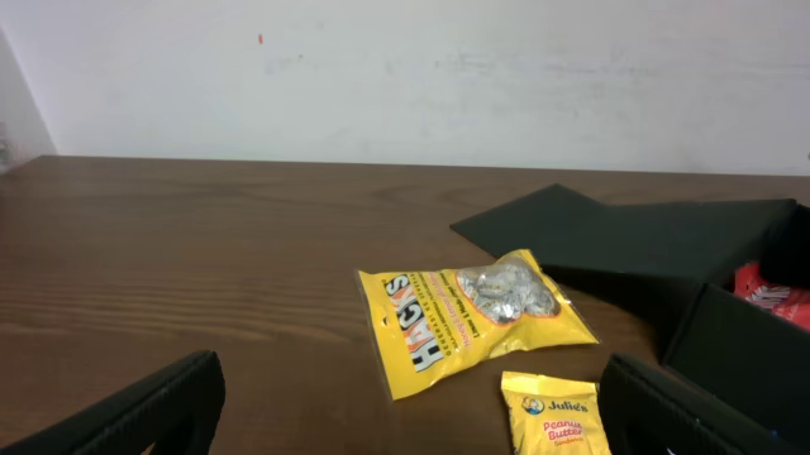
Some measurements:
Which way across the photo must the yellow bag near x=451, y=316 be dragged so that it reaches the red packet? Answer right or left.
Right
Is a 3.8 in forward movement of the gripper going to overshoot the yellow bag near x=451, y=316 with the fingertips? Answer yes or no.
No
